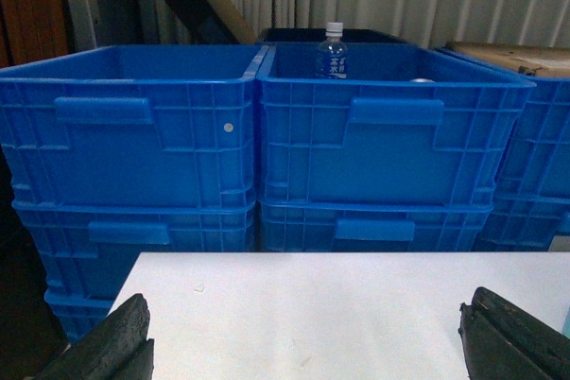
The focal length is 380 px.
Moving straight along its axis, the tool tip reaches the level of the blue box at (136, 124) after 14 inches.
The lateral shift required before the jaws line up with the blue box at (136, 124) is 6 inches left.
